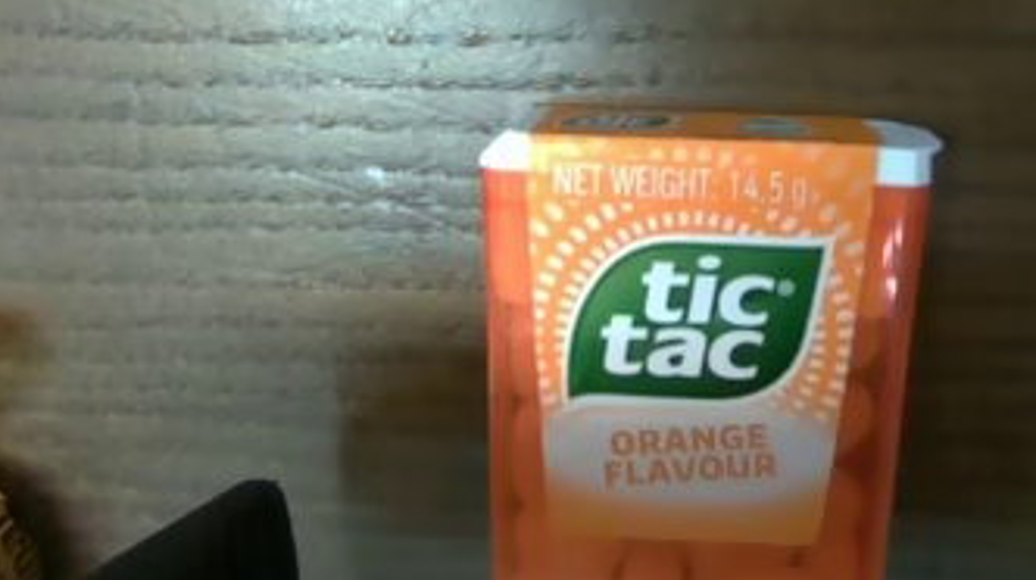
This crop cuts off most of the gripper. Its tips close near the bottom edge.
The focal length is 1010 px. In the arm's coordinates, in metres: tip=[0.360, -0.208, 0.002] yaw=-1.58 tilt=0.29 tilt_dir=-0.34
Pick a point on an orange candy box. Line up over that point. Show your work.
Orange candy box: at (694, 463)
Spot straight below the gripper: (667, 557)
Error right in the image ≈ 0.002 m
Error up in the image ≈ 0.014 m
Image right, in the arm's axes = (cos(yaw), sin(yaw)) = (cos(-1.58), sin(-1.58)) = (-0.009, -1.000)
Image up, in the arm's axes = (-sin(yaw), cos(yaw)) = (1.000, -0.009)
Move = error right × image right + error up × image up = 0.002 × (-0.009, -1.000) + 0.014 × (1.000, -0.009) = (0.014, -0.002) m
New position = tip + move = (0.360, -0.208) + (0.014, -0.002) = (0.374, -0.210) m
Distance to move = √(0.014² + (-0.002)²) = 0.014 m
Lined up to begin with (within 0.02 m)? 0.014 < 0.02, so yes
